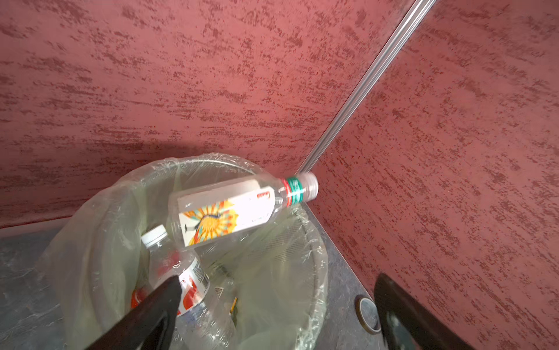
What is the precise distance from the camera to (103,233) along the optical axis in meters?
0.186

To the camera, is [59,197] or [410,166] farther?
[410,166]

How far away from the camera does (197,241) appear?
0.735 ft

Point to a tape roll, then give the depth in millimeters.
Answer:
(367,313), 604 millimeters

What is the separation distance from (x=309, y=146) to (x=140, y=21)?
0.629 metres

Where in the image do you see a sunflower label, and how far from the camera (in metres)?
(230, 212), 0.233 metres

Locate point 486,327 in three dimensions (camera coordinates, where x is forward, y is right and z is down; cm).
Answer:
(51.1, 54.4, 37.5)

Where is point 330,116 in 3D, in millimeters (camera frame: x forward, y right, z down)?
(719, 193, -195)

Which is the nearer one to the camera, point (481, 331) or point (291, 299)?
point (291, 299)

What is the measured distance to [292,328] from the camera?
0.214 meters

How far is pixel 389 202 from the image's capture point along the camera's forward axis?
654mm

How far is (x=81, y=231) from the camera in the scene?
17.2 cm

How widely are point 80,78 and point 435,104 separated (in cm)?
76.8

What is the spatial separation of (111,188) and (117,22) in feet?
0.668

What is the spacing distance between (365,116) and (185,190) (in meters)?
0.629

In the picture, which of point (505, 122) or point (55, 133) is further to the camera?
point (505, 122)

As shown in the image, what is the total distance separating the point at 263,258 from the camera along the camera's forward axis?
36.8cm

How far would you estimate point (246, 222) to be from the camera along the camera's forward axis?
249 millimetres

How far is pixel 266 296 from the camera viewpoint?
33.6 centimetres

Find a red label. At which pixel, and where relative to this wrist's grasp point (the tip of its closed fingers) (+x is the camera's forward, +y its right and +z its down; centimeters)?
(184, 273), offset (19.3, -13.5, 8.4)
